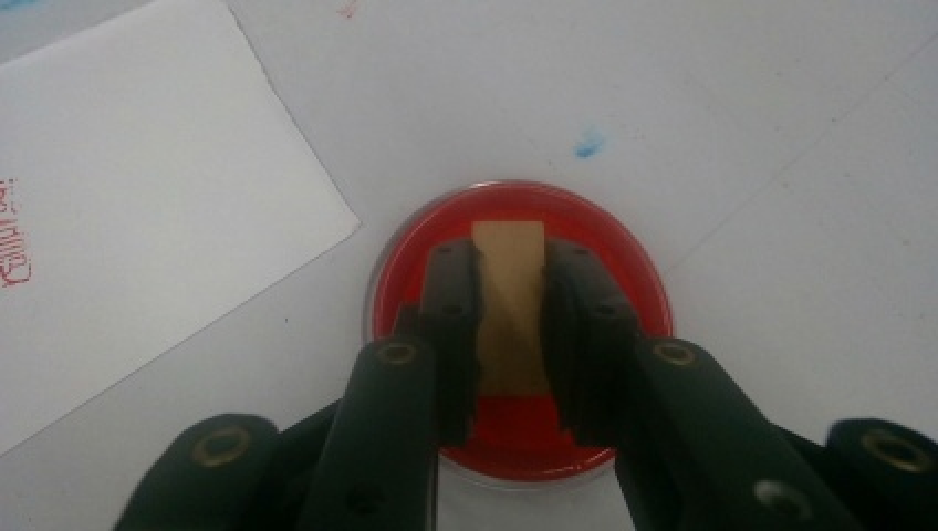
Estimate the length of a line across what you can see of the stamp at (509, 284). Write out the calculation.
True size ~ 3.7 cm
Edge pixels: (508, 221), (513, 393)
Apparent size = sqrt((513 - 508)**2 + (393 - 221)**2) = 172 px
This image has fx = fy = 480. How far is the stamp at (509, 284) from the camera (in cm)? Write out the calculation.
Distance from the camera = focal length * true size / apparent size = 480 * 3.7 / 172 = 10.3 cm
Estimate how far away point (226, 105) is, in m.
0.148
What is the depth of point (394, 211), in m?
0.142
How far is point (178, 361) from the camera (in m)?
0.122
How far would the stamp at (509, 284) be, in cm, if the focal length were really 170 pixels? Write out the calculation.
Distance from the camera = focal length * true size / apparent size = 170 * 3.7 / 172 = 3.7 cm
